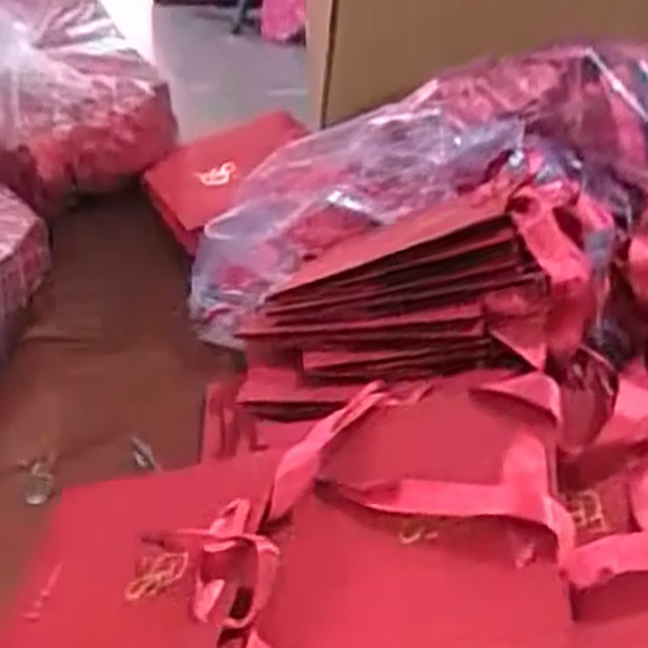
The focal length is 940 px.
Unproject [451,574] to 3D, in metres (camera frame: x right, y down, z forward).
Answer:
(0.050, 0.099, 0.369)

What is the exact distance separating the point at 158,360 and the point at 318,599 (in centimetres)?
23.3

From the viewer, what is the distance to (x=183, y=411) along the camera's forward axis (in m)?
0.549

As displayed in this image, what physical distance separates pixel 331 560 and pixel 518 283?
18.9cm

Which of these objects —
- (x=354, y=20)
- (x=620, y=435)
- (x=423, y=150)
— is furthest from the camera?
(x=354, y=20)

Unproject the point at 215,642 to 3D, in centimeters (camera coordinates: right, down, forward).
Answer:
(-4.3, 12.6, 36.0)

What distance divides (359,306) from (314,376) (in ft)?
0.151

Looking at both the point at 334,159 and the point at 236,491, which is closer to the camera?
the point at 236,491

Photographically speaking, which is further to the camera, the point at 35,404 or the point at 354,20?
the point at 354,20

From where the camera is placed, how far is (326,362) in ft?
1.664

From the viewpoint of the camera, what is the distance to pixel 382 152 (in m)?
0.669

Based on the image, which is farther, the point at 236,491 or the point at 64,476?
the point at 64,476

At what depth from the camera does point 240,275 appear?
2.052ft

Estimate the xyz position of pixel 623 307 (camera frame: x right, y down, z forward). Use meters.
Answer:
(0.187, -0.008, 0.620)

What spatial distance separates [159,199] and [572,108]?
32.1 centimetres

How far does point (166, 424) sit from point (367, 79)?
29.27 inches

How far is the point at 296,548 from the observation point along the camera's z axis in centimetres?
40.1

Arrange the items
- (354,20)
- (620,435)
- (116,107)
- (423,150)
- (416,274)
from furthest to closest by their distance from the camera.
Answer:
(354,20) → (116,107) → (423,150) → (416,274) → (620,435)

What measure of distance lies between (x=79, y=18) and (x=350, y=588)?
571 mm

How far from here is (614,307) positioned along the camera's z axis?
62.3 centimetres

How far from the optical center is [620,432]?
399 mm

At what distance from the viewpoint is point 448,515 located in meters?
0.387

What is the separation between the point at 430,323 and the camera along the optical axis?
1.655ft
